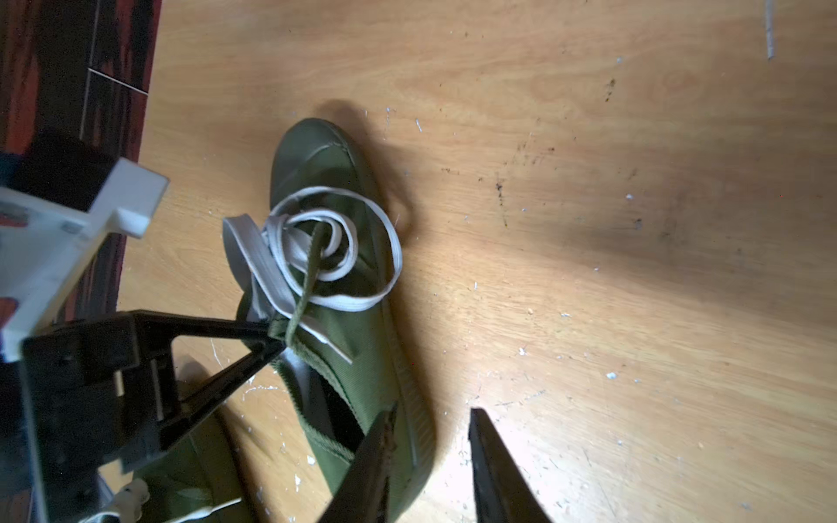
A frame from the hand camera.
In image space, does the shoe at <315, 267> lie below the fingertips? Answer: No.
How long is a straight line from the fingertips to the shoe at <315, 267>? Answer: About 3.8in straight-line.
